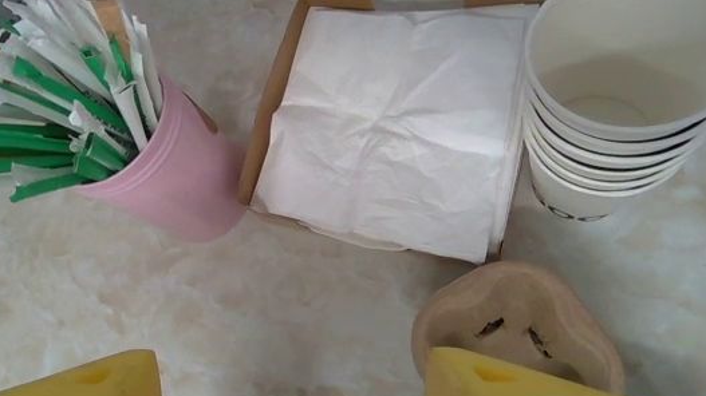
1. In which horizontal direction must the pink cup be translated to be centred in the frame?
Right.
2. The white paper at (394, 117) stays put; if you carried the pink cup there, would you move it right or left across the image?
Right.
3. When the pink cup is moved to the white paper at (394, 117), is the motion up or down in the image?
Up.
